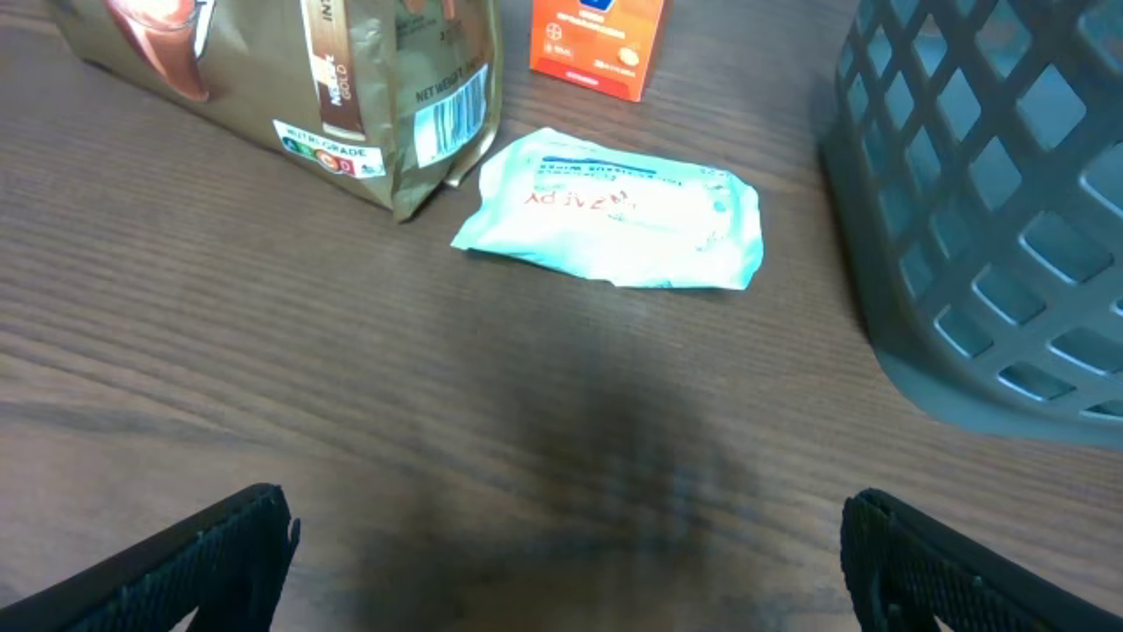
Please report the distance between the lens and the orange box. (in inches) 11.9 inches
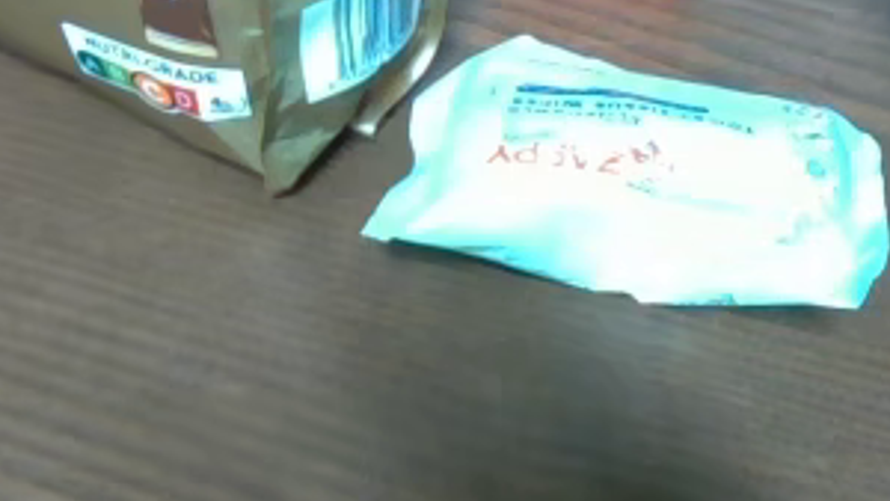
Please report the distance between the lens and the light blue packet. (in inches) 9.2 inches
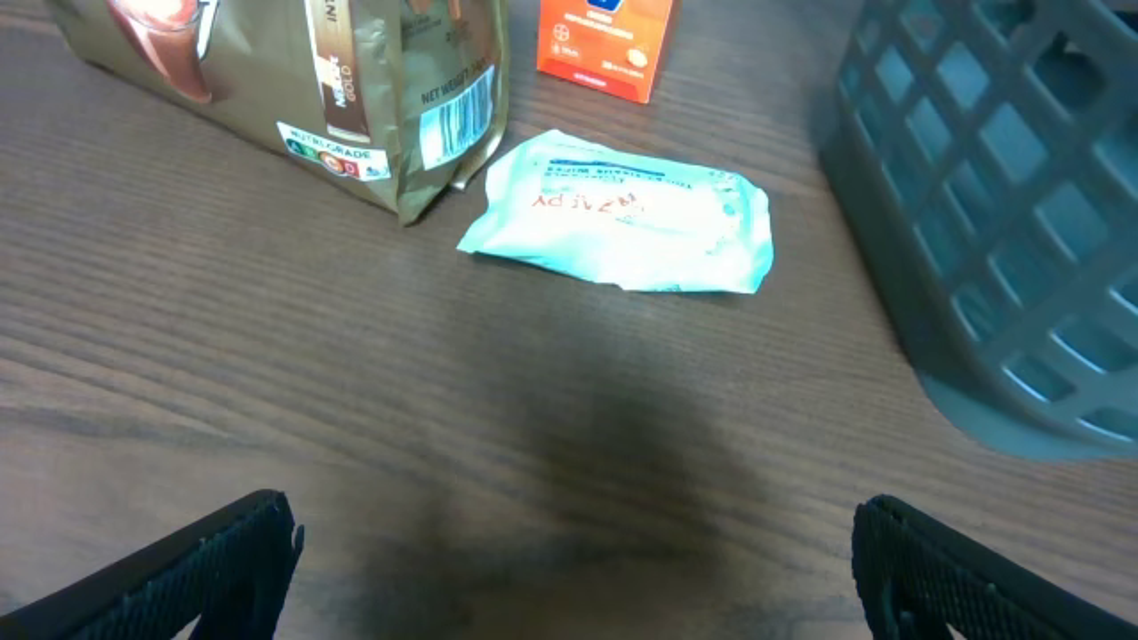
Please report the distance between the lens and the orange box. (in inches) 11.9 inches
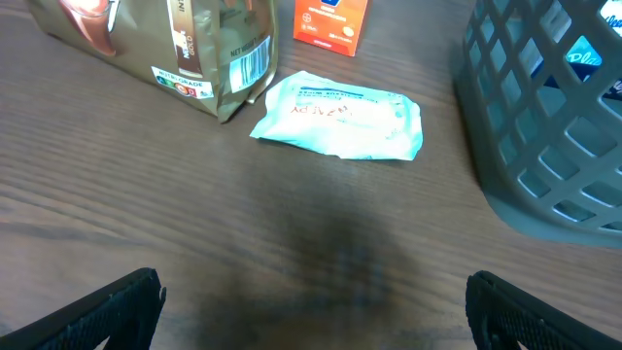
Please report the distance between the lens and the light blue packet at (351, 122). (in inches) 9.2 inches
